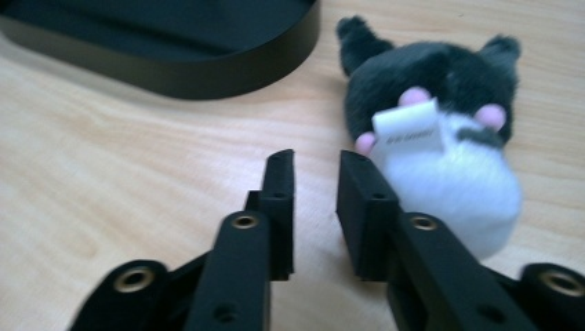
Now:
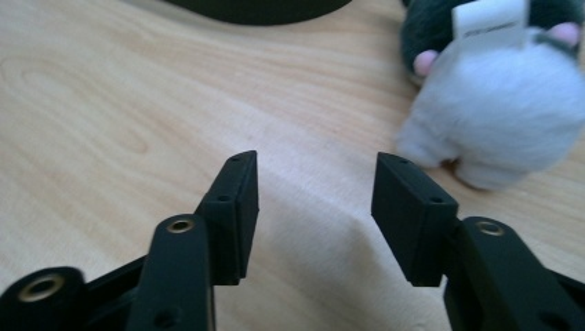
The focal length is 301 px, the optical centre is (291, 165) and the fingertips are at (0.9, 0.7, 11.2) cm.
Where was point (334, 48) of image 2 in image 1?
[285, 119]
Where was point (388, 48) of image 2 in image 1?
[338, 114]
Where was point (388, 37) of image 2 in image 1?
[338, 102]
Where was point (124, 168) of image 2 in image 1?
[71, 278]
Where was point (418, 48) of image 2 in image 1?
[359, 128]
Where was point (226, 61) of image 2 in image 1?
[178, 142]
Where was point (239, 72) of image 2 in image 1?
[190, 154]
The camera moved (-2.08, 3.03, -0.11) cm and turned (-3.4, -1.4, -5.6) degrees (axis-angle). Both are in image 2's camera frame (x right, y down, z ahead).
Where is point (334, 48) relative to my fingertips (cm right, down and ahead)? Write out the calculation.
Match in image 1: (285, 119)
Lens distortion: small
Without the rotation = (285, 119) rotated by (3.4, 1.4, 5.6) degrees = (298, 101)
Parallax in y = 101 − 48 = 53 px
Pixels from centre = 101 − 165 = -64 px
Depth = (focal length × move down − pixels from centre × move ahead) / parallax = (301 × 3.03 − (-64) × (-0.11)) / 53 = (912.03 − 7.04) / 53 = 904.99 / 53 = 17.1 cm
Right of the camera = (x − centre x) × depth / focal length = (334 − 291) × 17.1 / 301 = 2.4 cm
Down from the camera = (y − centre y) × depth / focal length = (48 − 165) × 17.1 / 301 = -6.6 cm
From the fingertips = (right, down, depth) − fingertips = (2.4, -6.6, 17.1) − (0.9, 0.7, 11.2) = (1.5, -7.3, 5.9) cm
Is that point where the fingertips would close? no
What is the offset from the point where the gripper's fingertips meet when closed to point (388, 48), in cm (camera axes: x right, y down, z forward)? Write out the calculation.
Match in image 1: (338, 114)
Lens distortion: small
Without the rotation = (338, 114) rotated by (3.4, 1.4, 5.6) degrees = (352, 100)
Parallax in y = 100 − 48 = 52 px
Pixels from centre = 100 − 165 = -65 px
Depth = (focal length × move down − pixels from centre × move ahead) / parallax = (301 × 3.03 − (-65) × (-0.11)) / 52 = (912.03 − 7.15) / 52 = 904.88 / 52 = 17.4 cm
Right of the camera = (x − centre x) × depth / focal length = (388 − 291) × 17.4 / 301 = 5.6 cm
Down from the camera = (y − centre y) × depth / focal length = (48 − 165) × 17.4 / 301 = -6.8 cm
From the fingertips = (right, down, depth) − fingertips = (5.6, -6.8, 17.4) − (0.9, 0.7, 11.2) = (4.7, -7.5, 6.2) cm
Is that point where the fingertips would close? no
